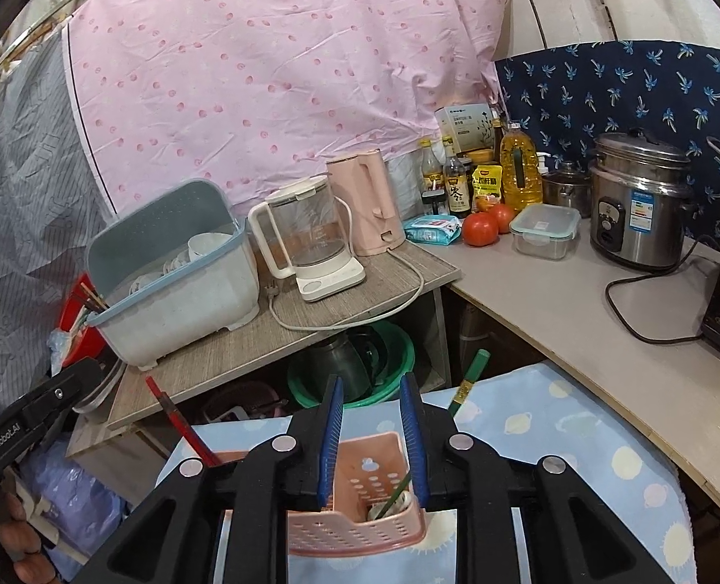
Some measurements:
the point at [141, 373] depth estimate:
22 inches
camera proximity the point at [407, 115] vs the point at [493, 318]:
the point at [493, 318]
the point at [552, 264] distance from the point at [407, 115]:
24 inches
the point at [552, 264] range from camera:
22 inches
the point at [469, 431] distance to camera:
14 inches
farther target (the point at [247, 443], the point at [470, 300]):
the point at [470, 300]
